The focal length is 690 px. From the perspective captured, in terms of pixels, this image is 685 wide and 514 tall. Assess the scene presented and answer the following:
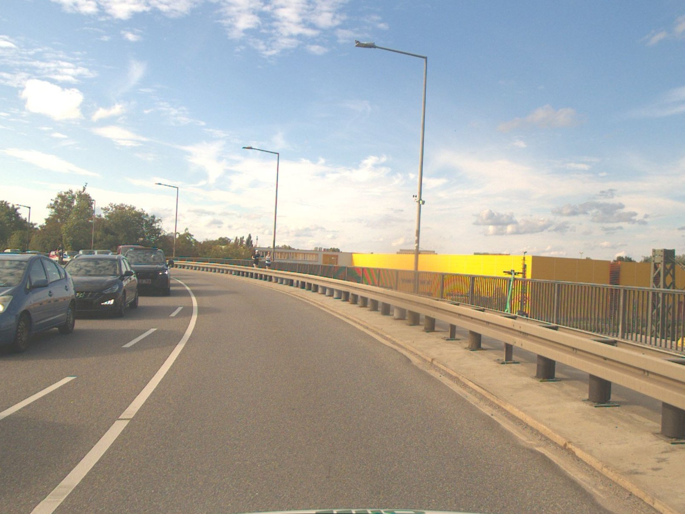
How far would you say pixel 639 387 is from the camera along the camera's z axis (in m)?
5.55

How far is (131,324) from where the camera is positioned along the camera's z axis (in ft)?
49.8

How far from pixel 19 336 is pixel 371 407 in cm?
627

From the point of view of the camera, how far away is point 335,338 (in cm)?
1295

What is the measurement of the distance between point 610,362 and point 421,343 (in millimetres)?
5626

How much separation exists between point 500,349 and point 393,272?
16282 mm

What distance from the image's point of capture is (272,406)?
23.2ft

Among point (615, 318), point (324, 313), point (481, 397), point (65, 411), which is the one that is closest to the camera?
point (65, 411)

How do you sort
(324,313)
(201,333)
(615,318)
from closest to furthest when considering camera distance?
(615,318) < (201,333) < (324,313)

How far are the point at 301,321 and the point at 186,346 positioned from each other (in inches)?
197

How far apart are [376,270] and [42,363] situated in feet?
67.0

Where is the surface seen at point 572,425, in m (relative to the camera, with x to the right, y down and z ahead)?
(1.98, 1.38, 5.97)

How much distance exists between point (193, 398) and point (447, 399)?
8.85 feet

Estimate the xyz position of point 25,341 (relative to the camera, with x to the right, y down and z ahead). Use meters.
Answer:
(-4.98, 1.27, 10.82)

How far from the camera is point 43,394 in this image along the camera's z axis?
7457 millimetres

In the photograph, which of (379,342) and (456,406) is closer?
(456,406)

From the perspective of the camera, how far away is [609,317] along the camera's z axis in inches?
478

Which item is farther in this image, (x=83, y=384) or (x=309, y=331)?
(x=309, y=331)

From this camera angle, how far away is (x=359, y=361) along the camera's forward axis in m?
10.1

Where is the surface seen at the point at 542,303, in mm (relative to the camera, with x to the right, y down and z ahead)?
(4280, 952, 14866)

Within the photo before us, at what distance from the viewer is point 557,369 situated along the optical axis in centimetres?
843

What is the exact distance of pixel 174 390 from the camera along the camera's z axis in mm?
7749

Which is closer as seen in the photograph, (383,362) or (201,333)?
(383,362)
